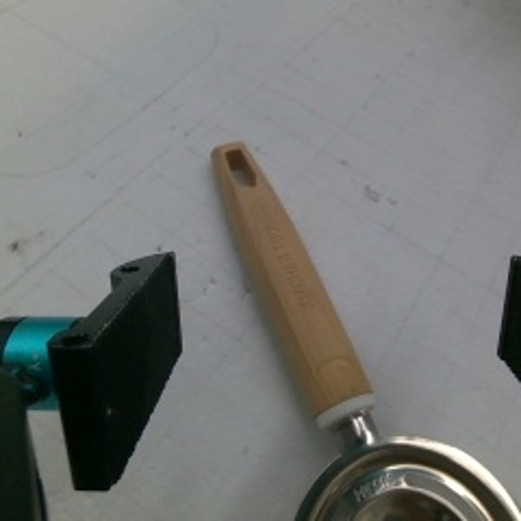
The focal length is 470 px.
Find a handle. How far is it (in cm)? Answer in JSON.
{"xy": [324, 363], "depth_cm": 15.0}
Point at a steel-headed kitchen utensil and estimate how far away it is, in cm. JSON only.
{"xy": [398, 478], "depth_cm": 14.5}
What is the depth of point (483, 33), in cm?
29.4
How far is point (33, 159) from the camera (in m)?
0.20
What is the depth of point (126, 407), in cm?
7.7
